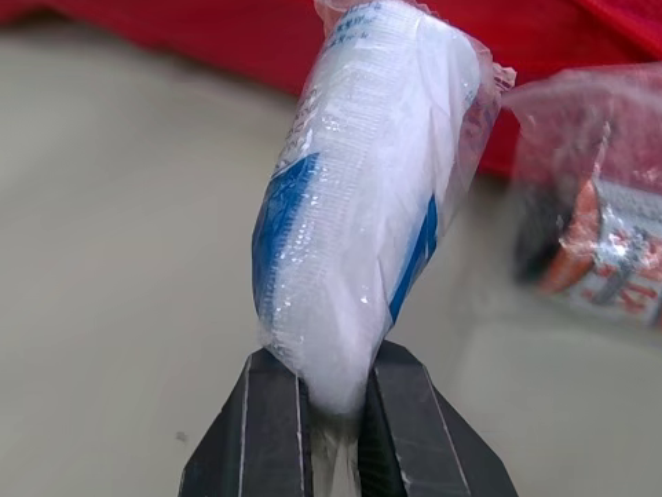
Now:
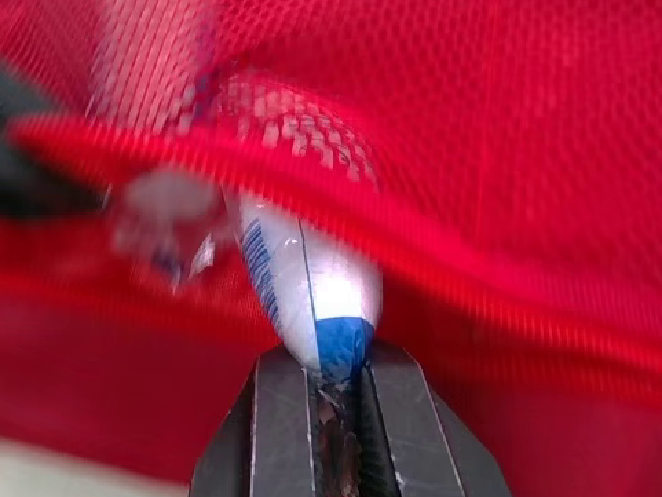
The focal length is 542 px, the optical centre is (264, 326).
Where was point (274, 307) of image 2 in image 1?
moved
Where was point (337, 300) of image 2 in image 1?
moved
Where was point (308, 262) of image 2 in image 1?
moved
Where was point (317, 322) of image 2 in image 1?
moved
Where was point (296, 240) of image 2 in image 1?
moved
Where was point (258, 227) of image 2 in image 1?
moved
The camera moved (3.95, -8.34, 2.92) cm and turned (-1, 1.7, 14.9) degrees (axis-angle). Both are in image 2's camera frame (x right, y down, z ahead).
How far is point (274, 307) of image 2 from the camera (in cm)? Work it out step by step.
Match in image 1: it moved, so can't triangulate
Depth by eye ≈ 8.2 cm
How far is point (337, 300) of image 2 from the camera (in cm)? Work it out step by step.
Match in image 1: it moved, so can't triangulate
Depth by eye ≈ 7.8 cm
